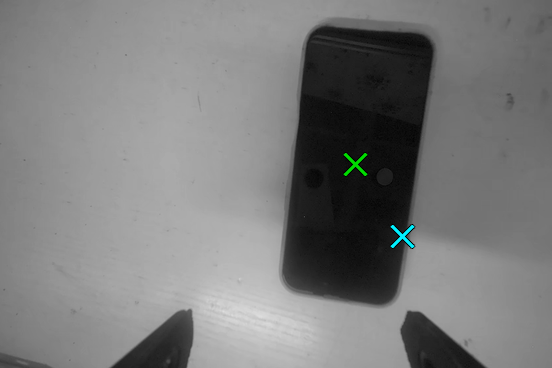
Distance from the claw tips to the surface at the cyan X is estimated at 3 inches.
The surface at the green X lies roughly 3 inches from the fingertips.
